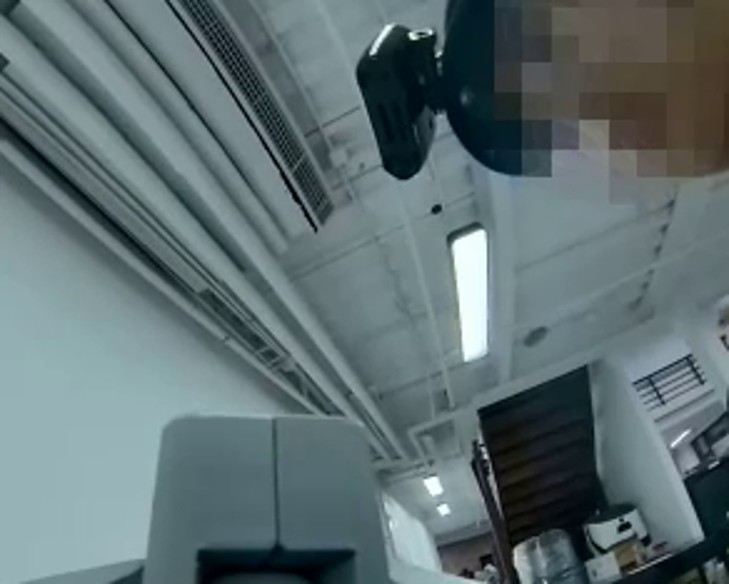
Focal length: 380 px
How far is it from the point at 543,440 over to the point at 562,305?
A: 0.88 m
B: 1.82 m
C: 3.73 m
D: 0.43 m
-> B
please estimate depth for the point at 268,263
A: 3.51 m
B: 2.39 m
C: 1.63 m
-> C
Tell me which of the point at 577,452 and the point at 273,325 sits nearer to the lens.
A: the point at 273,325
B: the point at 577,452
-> A
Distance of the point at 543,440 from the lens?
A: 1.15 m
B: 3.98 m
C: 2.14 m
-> B
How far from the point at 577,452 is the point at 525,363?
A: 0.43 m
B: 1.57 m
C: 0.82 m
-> B
